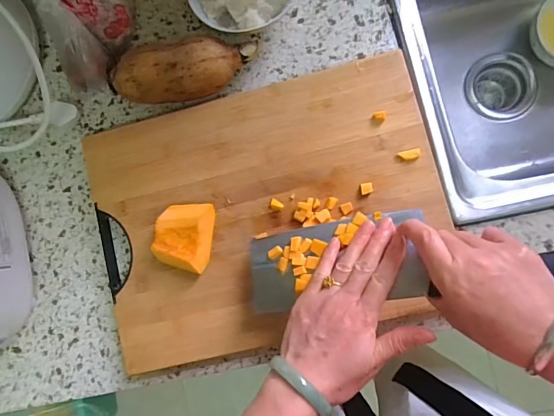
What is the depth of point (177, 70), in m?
0.469
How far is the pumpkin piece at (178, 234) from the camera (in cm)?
47.3
